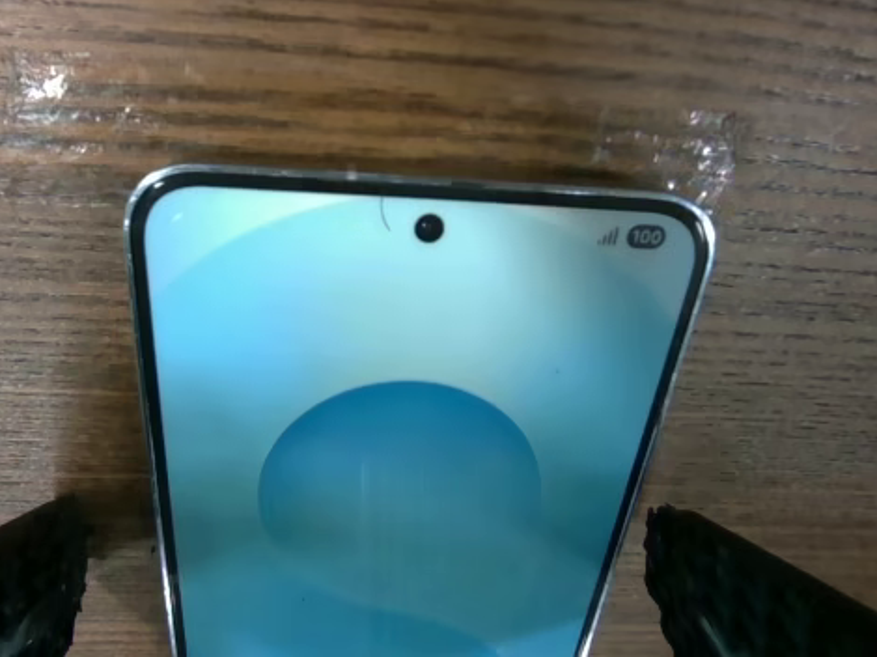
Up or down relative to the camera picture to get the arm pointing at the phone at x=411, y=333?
up
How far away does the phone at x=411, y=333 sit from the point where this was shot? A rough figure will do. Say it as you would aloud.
eight centimetres
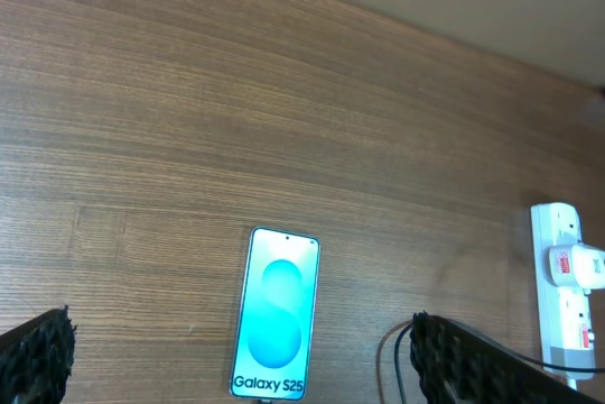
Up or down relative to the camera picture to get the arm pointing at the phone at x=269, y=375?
down
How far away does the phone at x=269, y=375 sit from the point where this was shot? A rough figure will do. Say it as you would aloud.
thirty-one centimetres
